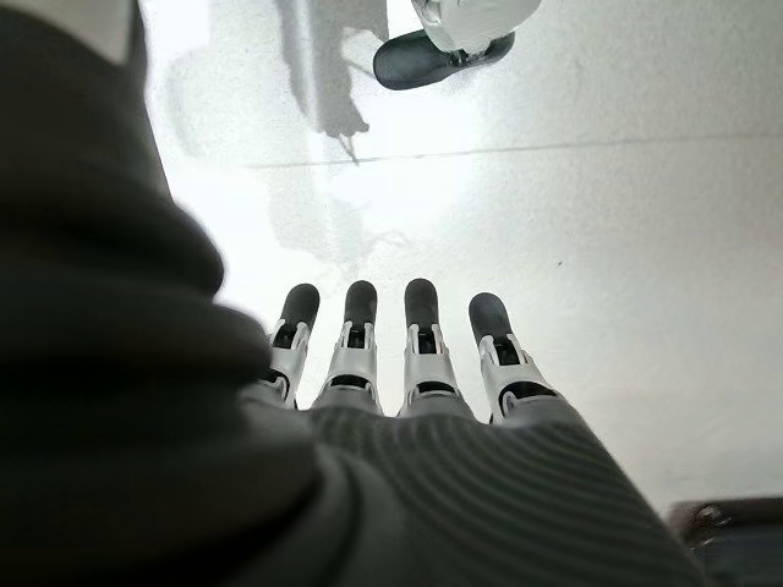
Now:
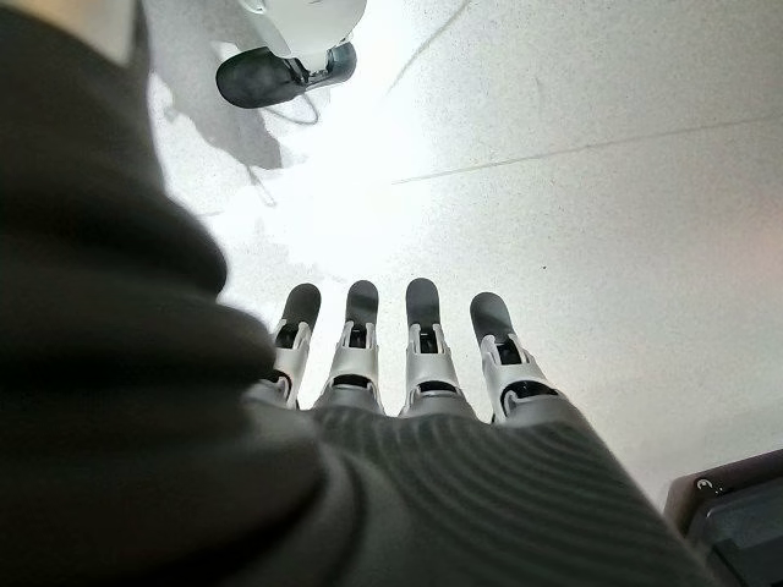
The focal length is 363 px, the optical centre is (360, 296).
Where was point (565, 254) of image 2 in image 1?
[584, 254]
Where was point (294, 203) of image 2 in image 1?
[308, 169]
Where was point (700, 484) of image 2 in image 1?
[703, 513]
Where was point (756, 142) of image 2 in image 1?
out of view
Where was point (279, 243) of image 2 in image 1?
[291, 207]
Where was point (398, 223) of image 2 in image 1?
[409, 200]
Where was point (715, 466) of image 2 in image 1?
[721, 495]
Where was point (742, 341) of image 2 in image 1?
[772, 374]
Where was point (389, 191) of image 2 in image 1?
[404, 166]
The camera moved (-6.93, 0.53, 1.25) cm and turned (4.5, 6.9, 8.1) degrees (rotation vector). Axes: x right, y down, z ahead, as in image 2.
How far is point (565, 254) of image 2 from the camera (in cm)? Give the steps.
Same point in image 1: (584, 254)
Lens distortion: small
With the camera's turn undone = (584, 254) rotated by (-4.5, -6.9, -8.1) degrees = (521, 258)
Shift in x = 521 - 565 = -44 px
Pixels from centre = 521 - 360 = 161 px
Depth = (focal length × move right - pixels from centre × move ahead) / shift = (363 × (-6.93) - 161 × 1.25) / (-44) = (-2515.59 - 201.25) / (-44) = -2716.84 / (-44) = 61.7 cm
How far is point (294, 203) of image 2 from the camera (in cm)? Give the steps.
Same point in image 1: (308, 169)
Lens distortion: small
With the camera's turn undone = (308, 169) rotated by (-4.5, -6.9, -8.1) degrees = (249, 209)
Shift in x = 249 - 294 = -45 px
Pixels from centre = 249 - 360 = -111 px
Depth = (focal length × move right - pixels from centre × move ahead) / shift = (363 × (-6.93) - (-111) × 1.25) / (-45) = (-2515.59 - (-138.75)) / (-45) = -2376.84 / (-45) = 52.8 cm
